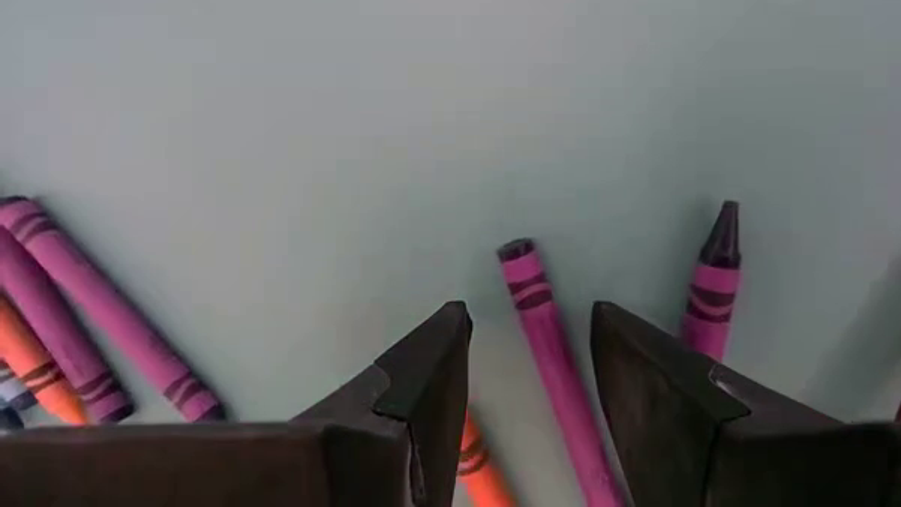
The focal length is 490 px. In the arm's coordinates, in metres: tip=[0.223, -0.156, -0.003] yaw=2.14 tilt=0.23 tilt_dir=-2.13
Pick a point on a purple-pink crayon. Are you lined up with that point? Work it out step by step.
Purple-pink crayon: at (712, 291)
Spot straight below the gripper: (528, 326)
Error right in the picture ≈ 0.038 m
Error up in the picture ≈ 0.010 m
Picture right, in the arm's axes = (cos(yaw), sin(yaw)) = (cos(2.14), sin(2.14)) = (-0.539, 0.842)
Picture up, in the arm's axes = (-sin(yaw), cos(yaw)) = (-0.842, -0.539)
Move = error right × picture right + error up × picture up = 0.038 × (-0.539, 0.842) + 0.010 × (-0.842, -0.539) = (-0.029, 0.027) m
New position = tip + move = (0.223, -0.156) + (-0.029, 0.027) = (0.194, -0.129) m
Length of the move = √((-0.029)² + 0.027²) = 0.040 m
Lined up (within 0.02 m)? 0.040 ≥ 0.02, so no
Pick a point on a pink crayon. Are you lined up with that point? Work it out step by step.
Pink crayon: at (543, 341)
Spot straight below the gripper: (528, 326)
Error right in the picture ≈ 0.003 m
Error up in the picture ≈ -0.003 m
Picture right, in the arm's axes = (cos(yaw), sin(yaw)) = (cos(2.14), sin(2.14)) = (-0.539, 0.842)
Picture up, in the arm's axes = (-sin(yaw), cos(yaw)) = (-0.842, -0.539)
Move = error right × picture right + error up × picture up = 0.003 × (-0.539, 0.842) + (-0.003) × (-0.842, -0.539) = (0.001, 0.004) m
New position = tip + move = (0.223, -0.156) + (0.001, 0.004) = (0.224, -0.152) m
Length of the move = √(0.001² + 0.004²) = 0.004 m
Lined up (within 0.02 m)? 0.004 < 0.02, so yes
